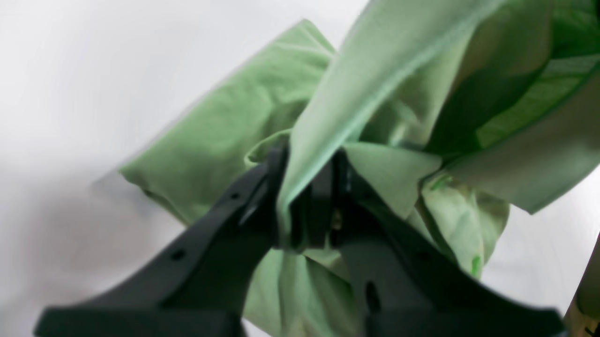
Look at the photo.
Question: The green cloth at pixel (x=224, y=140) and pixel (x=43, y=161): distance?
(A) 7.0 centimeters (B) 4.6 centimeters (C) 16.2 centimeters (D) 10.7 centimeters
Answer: D

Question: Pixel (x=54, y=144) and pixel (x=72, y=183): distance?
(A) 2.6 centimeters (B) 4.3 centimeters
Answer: A

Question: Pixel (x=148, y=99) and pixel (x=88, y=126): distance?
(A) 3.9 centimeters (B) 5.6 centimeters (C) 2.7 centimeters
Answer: A

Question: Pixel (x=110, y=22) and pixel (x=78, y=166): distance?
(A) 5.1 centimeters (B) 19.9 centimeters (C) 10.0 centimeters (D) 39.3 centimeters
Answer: C

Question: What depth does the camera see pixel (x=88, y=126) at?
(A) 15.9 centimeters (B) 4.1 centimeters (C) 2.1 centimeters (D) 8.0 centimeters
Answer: A

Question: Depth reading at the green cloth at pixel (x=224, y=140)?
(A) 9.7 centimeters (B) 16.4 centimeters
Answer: B

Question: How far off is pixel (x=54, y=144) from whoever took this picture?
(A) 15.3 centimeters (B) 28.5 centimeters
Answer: A

